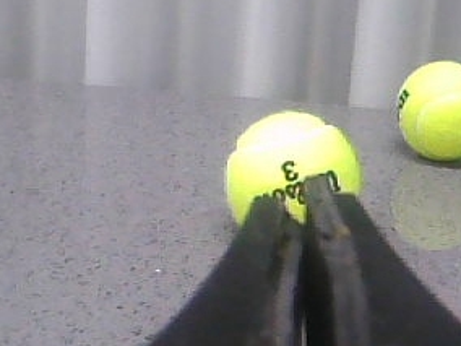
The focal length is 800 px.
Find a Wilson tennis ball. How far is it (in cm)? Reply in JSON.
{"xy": [289, 147], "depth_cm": 37.4}
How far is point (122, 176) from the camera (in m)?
0.483
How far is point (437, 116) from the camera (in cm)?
51.5
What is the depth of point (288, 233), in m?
0.098
